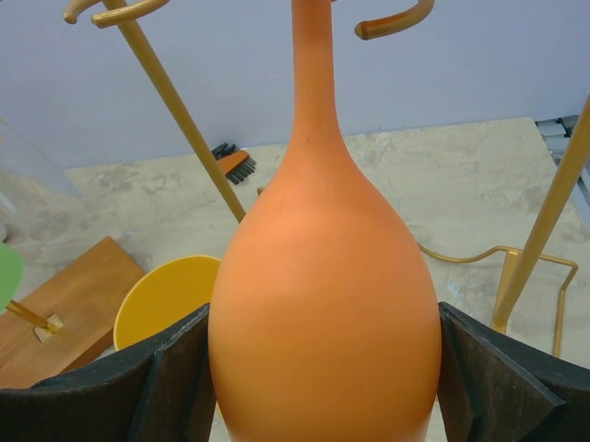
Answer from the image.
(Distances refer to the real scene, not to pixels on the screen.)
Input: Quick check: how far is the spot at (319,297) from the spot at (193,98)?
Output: 50.7 cm
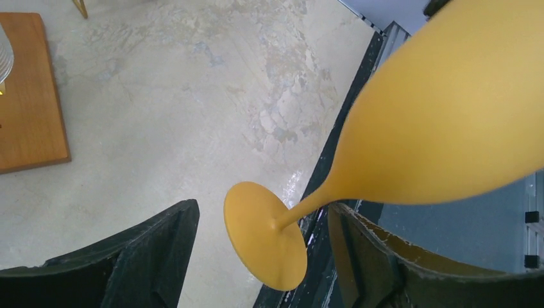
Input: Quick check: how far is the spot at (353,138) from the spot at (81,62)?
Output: 43.3 cm
